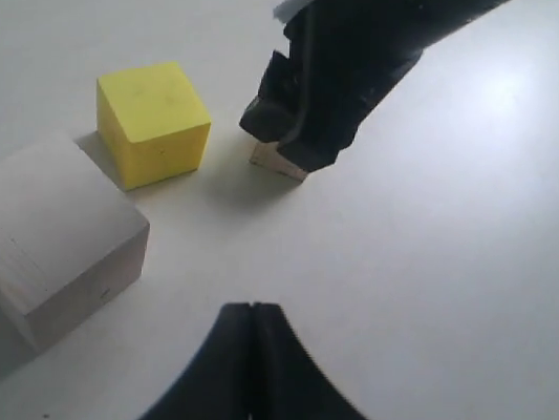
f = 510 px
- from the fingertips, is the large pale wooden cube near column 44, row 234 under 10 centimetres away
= No
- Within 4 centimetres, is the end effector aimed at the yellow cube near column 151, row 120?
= No
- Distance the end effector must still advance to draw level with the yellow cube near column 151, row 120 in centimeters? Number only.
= 24.2
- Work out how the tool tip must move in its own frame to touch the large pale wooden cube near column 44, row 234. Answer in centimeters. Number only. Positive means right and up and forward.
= [-10.8, -3.7, 14.4]
